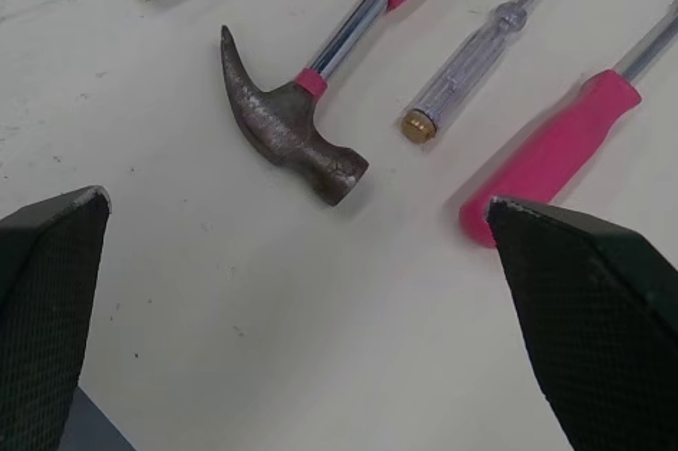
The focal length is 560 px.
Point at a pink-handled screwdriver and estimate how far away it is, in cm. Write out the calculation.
Location: (569, 137)
Edge pixels: (581, 89), (614, 122)
Apparent size = √((614 − 581)² + (122 − 89)²) = 47 px
Real size ≈ 1.7 cm
Distance = focal length × real size / apparent size = 560 × 1.7 / 47 = 20.3 cm
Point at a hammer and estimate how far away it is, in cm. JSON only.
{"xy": [273, 118], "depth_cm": 20.0}
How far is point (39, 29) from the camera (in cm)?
21.2
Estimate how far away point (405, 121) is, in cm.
21.0
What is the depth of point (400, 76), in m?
0.219
